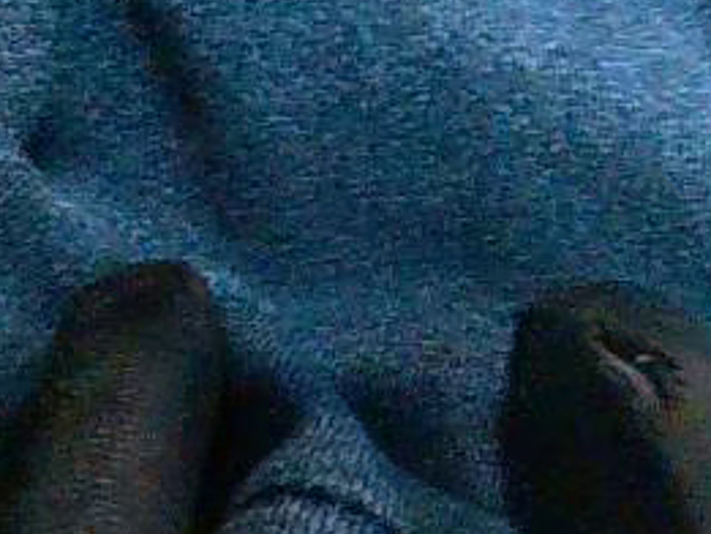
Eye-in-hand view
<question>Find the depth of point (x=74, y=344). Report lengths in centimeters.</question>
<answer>7.5 cm</answer>
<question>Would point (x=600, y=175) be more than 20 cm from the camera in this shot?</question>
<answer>No</answer>
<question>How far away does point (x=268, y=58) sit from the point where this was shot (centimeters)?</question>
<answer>9.8 cm</answer>
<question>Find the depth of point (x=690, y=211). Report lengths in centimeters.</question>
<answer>10.3 cm</answer>
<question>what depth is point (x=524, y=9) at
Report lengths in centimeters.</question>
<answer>10.1 cm</answer>
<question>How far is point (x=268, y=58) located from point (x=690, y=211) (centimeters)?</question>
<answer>4.1 cm</answer>
